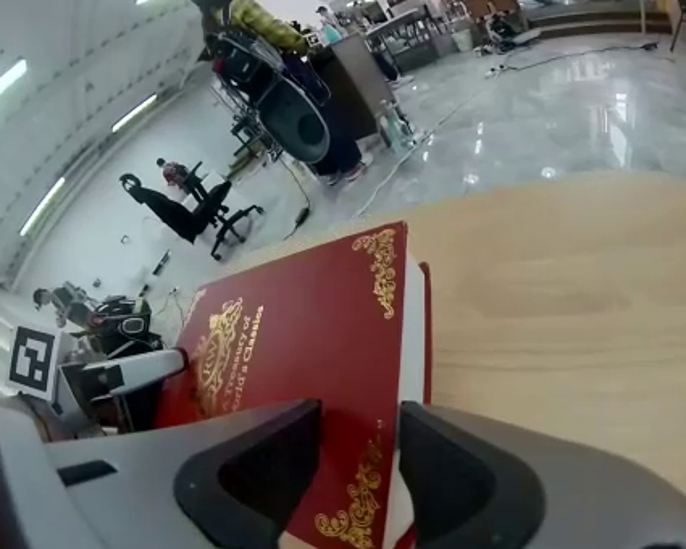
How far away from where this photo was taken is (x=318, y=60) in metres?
1.14

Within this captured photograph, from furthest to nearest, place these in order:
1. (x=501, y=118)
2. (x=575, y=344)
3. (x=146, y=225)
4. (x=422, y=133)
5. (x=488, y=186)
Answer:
(x=146, y=225)
(x=422, y=133)
(x=501, y=118)
(x=488, y=186)
(x=575, y=344)

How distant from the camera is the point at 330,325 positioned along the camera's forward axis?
120 millimetres

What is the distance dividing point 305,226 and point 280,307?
1.43m

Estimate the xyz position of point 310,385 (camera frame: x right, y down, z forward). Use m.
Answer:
(-0.016, 0.053, 0.112)

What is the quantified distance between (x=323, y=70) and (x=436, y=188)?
97.1cm

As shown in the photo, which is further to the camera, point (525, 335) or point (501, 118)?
point (501, 118)

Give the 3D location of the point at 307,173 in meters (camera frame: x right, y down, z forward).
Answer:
(-0.324, -0.899, 2.099)

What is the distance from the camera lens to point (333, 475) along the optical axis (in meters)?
0.09

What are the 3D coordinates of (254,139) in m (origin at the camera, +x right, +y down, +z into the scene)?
(-1.830, -2.730, 4.531)

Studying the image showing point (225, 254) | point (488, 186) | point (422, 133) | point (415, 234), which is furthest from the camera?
point (225, 254)

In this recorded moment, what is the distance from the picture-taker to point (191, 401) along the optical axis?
0.550 feet

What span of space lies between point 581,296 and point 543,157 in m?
1.03

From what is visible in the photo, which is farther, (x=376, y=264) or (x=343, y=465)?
(x=376, y=264)

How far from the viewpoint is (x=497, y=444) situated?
0.165ft

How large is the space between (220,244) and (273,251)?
2342 mm

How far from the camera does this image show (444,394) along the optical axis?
0.515 ft

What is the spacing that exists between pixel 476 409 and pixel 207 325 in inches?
8.18

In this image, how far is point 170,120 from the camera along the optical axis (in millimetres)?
3995

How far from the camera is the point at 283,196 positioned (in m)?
2.16

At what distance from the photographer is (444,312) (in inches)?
7.67

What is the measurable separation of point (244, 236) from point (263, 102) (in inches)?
50.34

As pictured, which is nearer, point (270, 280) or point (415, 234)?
point (270, 280)
